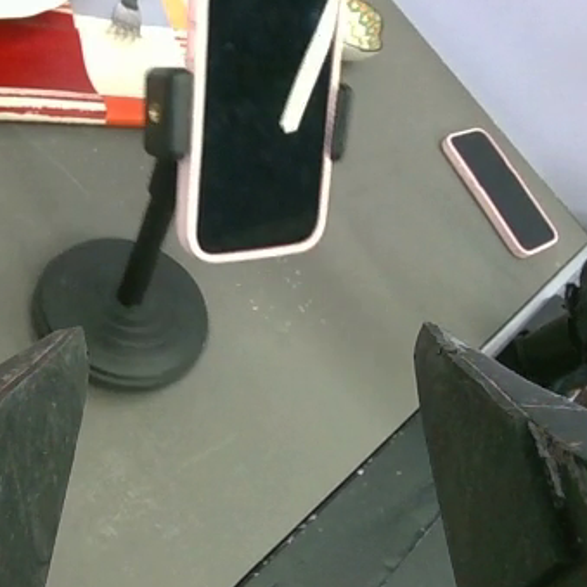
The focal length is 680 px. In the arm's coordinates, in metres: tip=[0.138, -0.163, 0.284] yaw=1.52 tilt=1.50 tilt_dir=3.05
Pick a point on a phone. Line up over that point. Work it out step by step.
Phone: pixel (264, 26)
Where the gripper would land: (16, 565)
Offset right in the picture ≈ 0.020 m
Offset up in the picture ≈ 0.161 m
Picture right, in the arm's axes = (cos(yaw), sin(yaw)) = (cos(1.52), sin(1.52)) = (0.051, 0.999)
Picture up, in the arm's axes = (-sin(yaw), cos(yaw)) = (-0.999, 0.051)
Move = offset right × picture right + offset up × picture up = 0.020 × (0.051, 0.999) + 0.161 × (-0.999, 0.051) = (-0.160, 0.028) m
New position = tip + move = (0.138, -0.163) + (-0.160, 0.028) = (-0.022, -0.135) m
Distance to move = √((-0.160)² + 0.028²) = 0.162 m
Lined up to begin with (within 0.02 m)? 0.162 ≥ 0.02, so no
